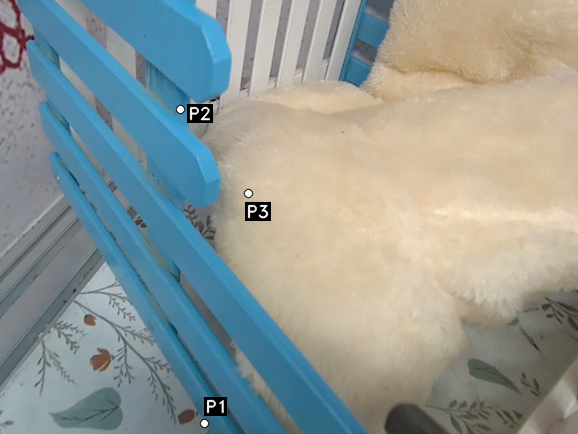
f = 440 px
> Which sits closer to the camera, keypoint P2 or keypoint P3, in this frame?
keypoint P2
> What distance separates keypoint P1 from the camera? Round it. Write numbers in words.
twenty-one centimetres
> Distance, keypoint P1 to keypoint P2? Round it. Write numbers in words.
fourteen centimetres
